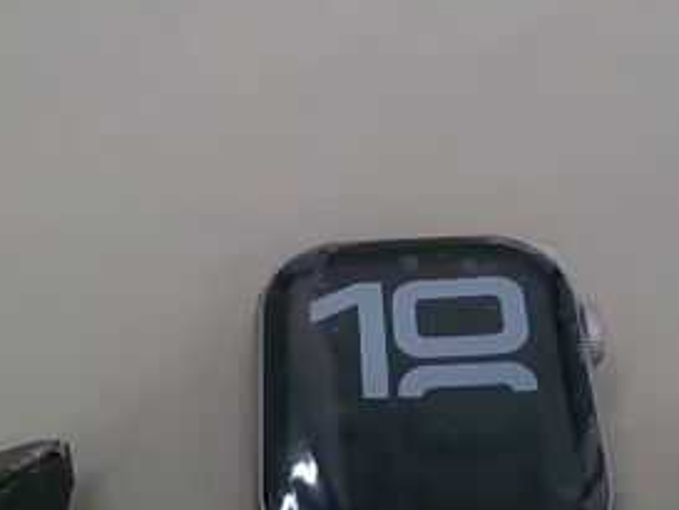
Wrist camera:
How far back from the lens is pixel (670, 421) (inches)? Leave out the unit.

4

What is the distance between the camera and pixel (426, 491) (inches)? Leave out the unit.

4

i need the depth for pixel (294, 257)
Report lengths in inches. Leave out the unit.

4

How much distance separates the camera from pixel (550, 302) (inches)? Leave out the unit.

4

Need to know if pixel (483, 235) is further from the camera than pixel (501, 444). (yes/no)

Yes

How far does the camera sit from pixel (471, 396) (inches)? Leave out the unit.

4

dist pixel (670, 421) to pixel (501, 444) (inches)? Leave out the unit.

1

